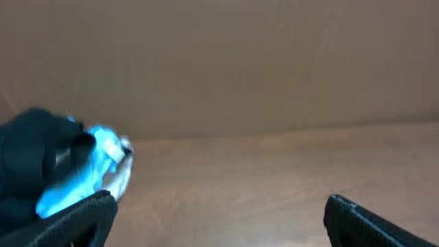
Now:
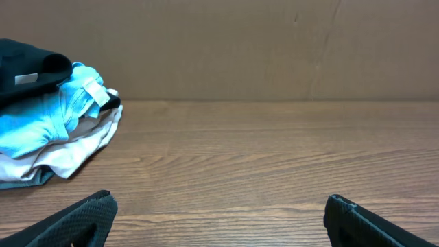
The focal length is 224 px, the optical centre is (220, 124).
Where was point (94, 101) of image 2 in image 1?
[112, 160]
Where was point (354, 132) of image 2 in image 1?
[332, 165]
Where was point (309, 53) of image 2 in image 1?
[293, 93]
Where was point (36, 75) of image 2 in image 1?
[69, 151]
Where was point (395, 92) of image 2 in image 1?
[373, 118]
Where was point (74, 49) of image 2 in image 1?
[89, 104]
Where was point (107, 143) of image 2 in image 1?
[125, 190]
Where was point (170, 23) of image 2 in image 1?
[170, 79]
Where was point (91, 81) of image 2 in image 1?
[109, 143]
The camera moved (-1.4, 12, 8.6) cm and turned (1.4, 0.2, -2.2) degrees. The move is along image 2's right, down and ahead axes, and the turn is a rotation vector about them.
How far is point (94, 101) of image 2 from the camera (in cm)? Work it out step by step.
In image 1: (112, 160)
Lens distortion: small
Without the rotation = (112, 160) rotated by (-1.4, -0.2, 2.2) degrees = (109, 161)
Parallax in y = 161 − 101 = 60 px
Pixels from centre = 161 − 124 = 37 px
Depth = (focal length × move down − pixels from centre × move ahead) / parallax = (224 × 12 − 37 × 8.6) / 60 = (2688 − 318.2) / 60 = 2369.8 / 60 = 39.5 cm
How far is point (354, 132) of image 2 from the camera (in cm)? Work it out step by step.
In image 1: (332, 165)
Lens distortion: small
Without the rotation = (332, 165) rotated by (-1.4, -0.2, 2.2) degrees = (330, 175)
Parallax in y = 175 − 132 = 43 px
Pixels from centre = 175 − 124 = 51 px
Depth = (focal length × move down − pixels from centre × move ahead) / parallax = (224 × 12 − 51 × 8.6) / 43 = (2688 − 438.6) / 43 = 2249.4 / 43 = 52.3 cm
